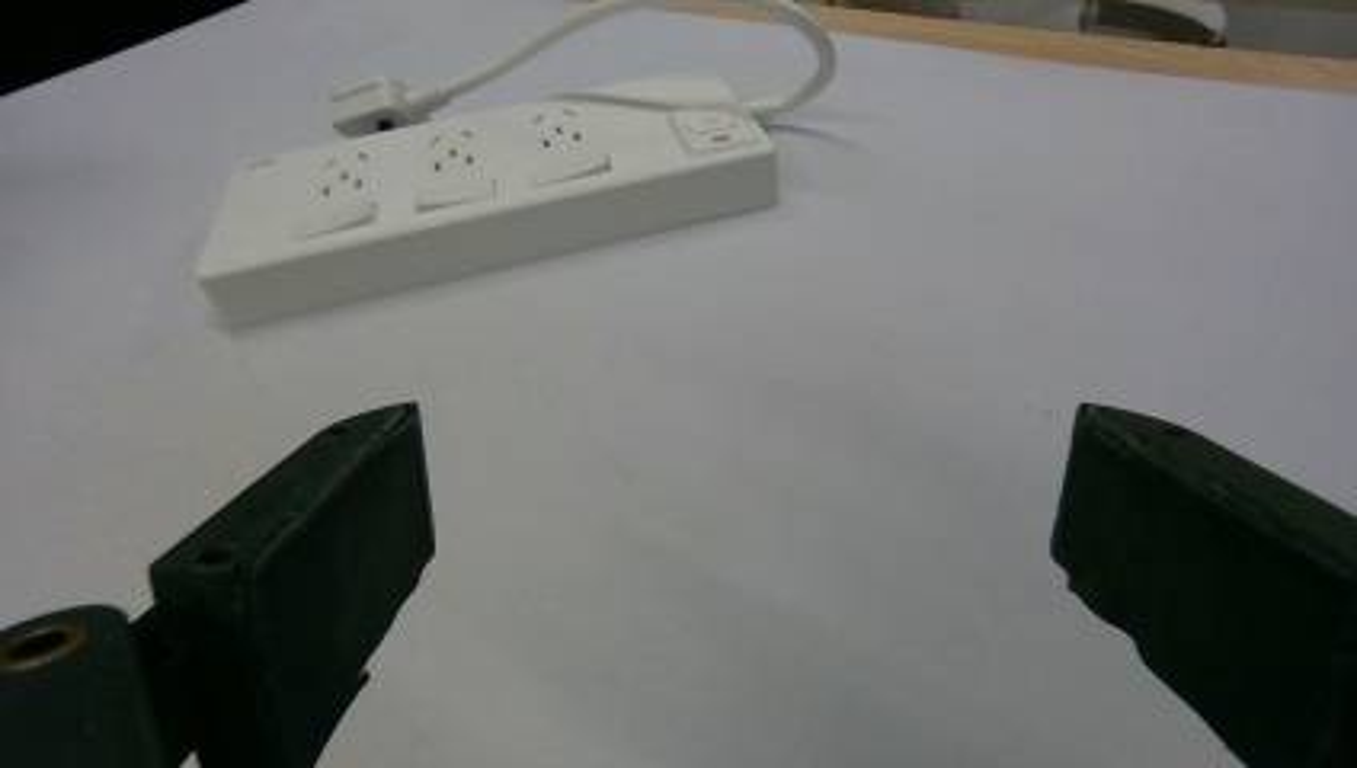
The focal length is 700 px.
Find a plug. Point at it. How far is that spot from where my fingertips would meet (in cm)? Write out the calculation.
Where the fingertips would meet: pixel (731, 437), depth ≈ 11.2 cm
Plug: pixel (369, 104), depth ≈ 30.3 cm
Ahead = object depth - fingertip depth = 30.3 - 11.2 = 19.1 cm
Right of the fingertips ≈ -14.3 cm
Down from the fingertips ≈ -13.2 cm
Straight-line distance = √(ahead² + right² + down²) = √(19.1² + (-14.3)² + (-13.2)²) = 27.3 cm
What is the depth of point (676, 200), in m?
0.26
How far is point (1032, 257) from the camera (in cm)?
24.1
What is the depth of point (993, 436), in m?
0.19
